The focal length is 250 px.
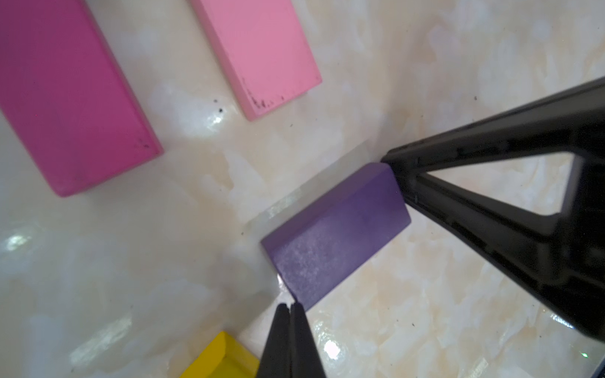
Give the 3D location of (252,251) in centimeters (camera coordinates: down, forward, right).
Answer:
(2.4, 10.3, -2.1)

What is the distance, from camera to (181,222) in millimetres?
92

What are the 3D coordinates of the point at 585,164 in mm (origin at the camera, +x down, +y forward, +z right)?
(-6, 65, 70)

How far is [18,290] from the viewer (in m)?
0.076

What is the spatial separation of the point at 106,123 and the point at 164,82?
2.5 cm

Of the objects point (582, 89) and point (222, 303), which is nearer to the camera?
point (582, 89)

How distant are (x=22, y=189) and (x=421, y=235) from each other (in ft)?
0.539

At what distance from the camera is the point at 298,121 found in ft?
0.340

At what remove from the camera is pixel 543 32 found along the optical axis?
0.156 m

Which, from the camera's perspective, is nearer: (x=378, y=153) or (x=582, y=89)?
(x=582, y=89)

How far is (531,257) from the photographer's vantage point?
85mm

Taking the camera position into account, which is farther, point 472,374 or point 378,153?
point 472,374

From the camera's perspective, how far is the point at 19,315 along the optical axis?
77 millimetres

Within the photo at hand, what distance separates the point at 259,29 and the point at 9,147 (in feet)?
0.275

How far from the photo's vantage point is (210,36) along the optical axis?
81 mm

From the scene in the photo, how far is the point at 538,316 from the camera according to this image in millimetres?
188

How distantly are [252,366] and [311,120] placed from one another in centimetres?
9.4

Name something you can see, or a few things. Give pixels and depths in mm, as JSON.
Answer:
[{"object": "yellow block", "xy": [215, 373], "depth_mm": 88}, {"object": "short purple block", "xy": [335, 234], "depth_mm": 99}]
